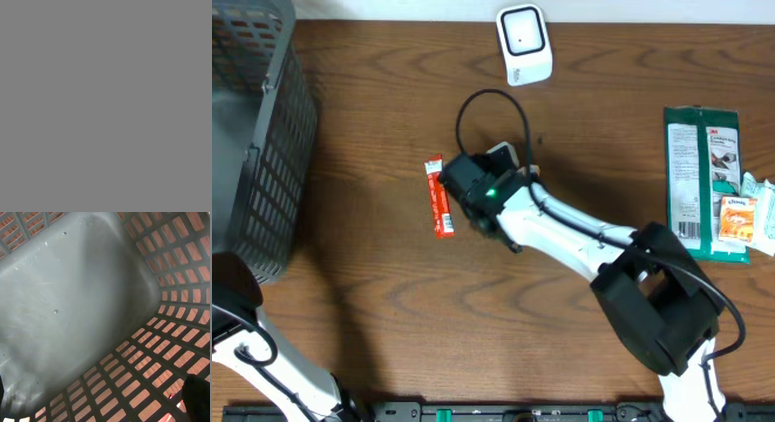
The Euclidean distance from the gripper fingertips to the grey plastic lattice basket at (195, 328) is 217 millimetres.
